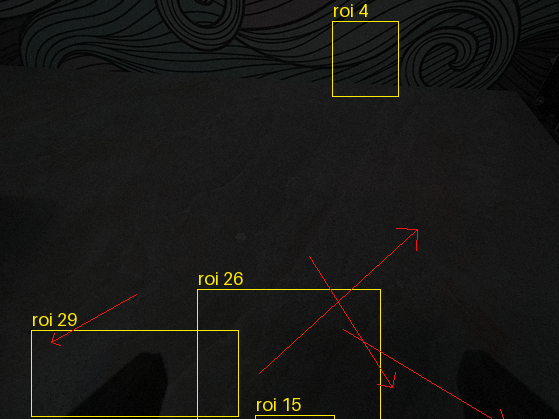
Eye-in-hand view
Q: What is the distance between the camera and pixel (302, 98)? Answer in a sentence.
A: The distance from the camera to pixel (302, 98) is 14 in.
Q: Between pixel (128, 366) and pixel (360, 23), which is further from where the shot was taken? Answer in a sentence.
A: Of the two, pixel (360, 23) and pixel (128, 366), the farther is pixel (360, 23).
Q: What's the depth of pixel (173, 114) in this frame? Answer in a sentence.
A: Along the camera's viewing axis, pixel (173, 114) is 14 in out.
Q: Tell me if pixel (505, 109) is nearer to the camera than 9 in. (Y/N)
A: N
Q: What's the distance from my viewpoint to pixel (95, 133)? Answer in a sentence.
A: The range from the camera to pixel (95, 133) is 13 in.
